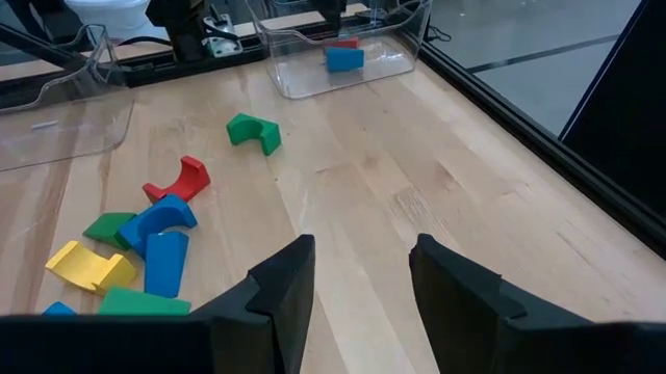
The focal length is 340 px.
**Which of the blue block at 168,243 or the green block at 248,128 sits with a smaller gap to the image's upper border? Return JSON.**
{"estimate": "the green block"}

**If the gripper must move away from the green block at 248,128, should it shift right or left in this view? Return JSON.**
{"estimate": "right"}

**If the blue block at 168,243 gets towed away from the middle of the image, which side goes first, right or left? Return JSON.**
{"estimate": "left"}

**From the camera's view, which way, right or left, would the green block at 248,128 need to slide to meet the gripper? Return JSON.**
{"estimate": "right"}

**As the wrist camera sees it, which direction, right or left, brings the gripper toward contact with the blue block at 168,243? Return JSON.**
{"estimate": "left"}

